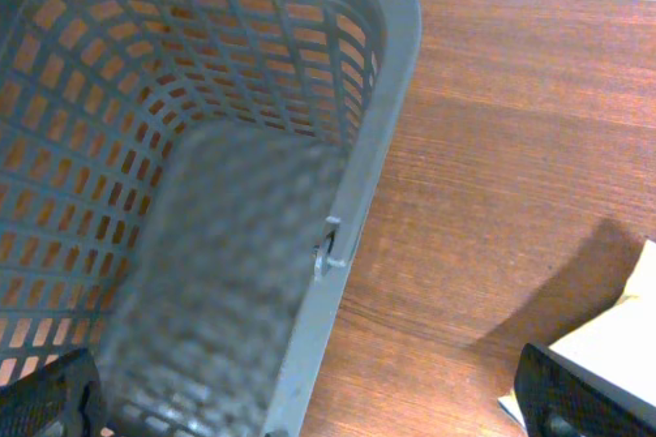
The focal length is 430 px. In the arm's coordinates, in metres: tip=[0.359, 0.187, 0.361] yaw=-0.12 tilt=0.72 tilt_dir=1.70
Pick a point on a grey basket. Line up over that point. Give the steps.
Grey basket: pixel (145, 123)
Where the gripper would land: (382, 333)
Error right in the picture ≈ -0.243 m
Error up in the picture ≈ 0.218 m
Picture right, in the arm's axes = (cos(yaw), sin(yaw)) = (cos(-0.12), sin(-0.12)) = (0.993, -0.120)
Picture up, in the arm's axes = (-sin(yaw), cos(yaw)) = (0.120, 0.993)
Move = error right × picture right + error up × picture up = -0.243 × (0.993, -0.120) + 0.218 × (0.120, 0.993) = (-0.215, 0.246) m
New position = tip + move = (0.359, 0.187) + (-0.215, 0.246) = (0.144, 0.433) m
Length of the move = √((-0.215)² + 0.246²) = 0.327 m
Lined up before the move (within 0.02 m)? 0.327 ≥ 0.02, so no
